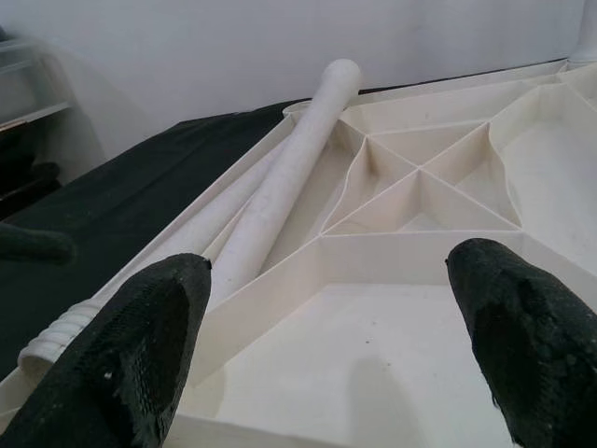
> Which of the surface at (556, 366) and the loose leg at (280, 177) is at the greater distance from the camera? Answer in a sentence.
That's the loose leg at (280, 177).
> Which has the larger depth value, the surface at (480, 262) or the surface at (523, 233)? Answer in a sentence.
The surface at (523, 233) is the more distant one.
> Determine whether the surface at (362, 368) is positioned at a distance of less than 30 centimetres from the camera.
Yes.
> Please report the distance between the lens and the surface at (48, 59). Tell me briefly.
Depth: 82.0 centimetres.
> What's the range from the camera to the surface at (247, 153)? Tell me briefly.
34.7 centimetres, roughly.
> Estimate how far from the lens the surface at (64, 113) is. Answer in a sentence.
It's about 87.3 centimetres away.
